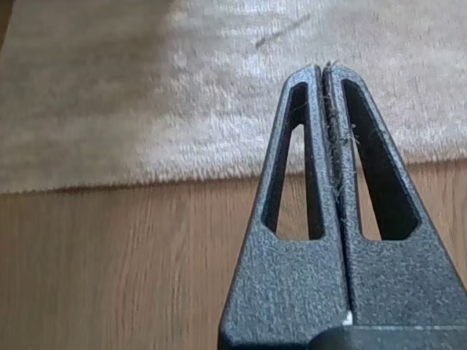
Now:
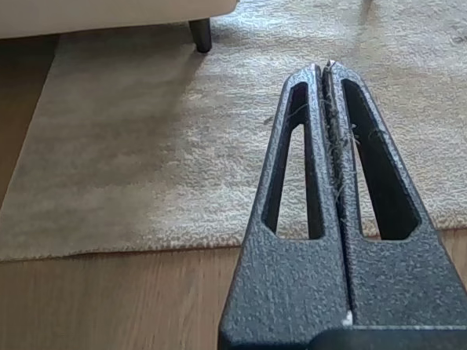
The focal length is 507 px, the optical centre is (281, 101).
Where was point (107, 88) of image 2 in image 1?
[83, 6]
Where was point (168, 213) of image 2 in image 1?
[155, 145]
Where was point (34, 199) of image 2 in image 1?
[12, 130]
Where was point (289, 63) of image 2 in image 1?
out of view
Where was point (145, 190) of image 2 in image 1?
[130, 120]
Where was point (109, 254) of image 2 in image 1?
[95, 188]
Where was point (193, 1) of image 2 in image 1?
out of view
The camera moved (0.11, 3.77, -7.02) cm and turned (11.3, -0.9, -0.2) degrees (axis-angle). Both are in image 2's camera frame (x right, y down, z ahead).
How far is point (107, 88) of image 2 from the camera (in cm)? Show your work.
In image 1: (83, 6)
Lens distortion: small
Without the rotation = (83, 6) rotated by (-11.3, 0.9, 0.2) degrees = (96, 107)
Parallax in y = 107 - 88 = 19 px
Pixels from centre = 107 - 101 = 6 px
Depth = (focal length × move down - pixels from centre × move ahead) / parallax = (507 × 3.77 - 6 × (-7.02)) / 19 = (1911.39 - (-42.12)) / 19 = 1953.51 / 19 = 102.8 cm
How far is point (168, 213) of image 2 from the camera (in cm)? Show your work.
In image 1: (155, 145)
Lens distortion: small
Without the rotation = (155, 145) rotated by (-11.3, 0.9, 0.2) degrees = (159, 248)
Parallax in y = 248 - 213 = 35 px
Pixels from centre = 248 - 101 = 147 px
Depth = (focal length × move down - pixels from centre × move ahead) / parallax = (507 × 3.77 - 147 × (-7.02)) / 35 = (1911.39 - (-1031.94)) / 35 = 2943.33 / 35 = 84.1 cm
